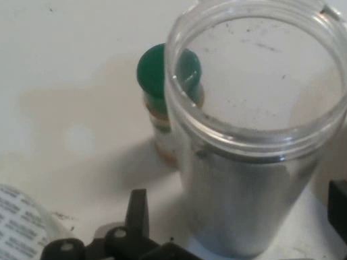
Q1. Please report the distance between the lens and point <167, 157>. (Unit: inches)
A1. 11.7 in

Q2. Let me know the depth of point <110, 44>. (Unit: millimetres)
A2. 360 mm

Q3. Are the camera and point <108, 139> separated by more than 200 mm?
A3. Yes

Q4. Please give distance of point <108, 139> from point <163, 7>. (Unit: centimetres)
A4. 14.0 cm

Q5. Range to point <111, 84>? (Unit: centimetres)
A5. 34.0 cm

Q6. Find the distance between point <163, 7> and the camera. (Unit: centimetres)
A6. 37.6 cm

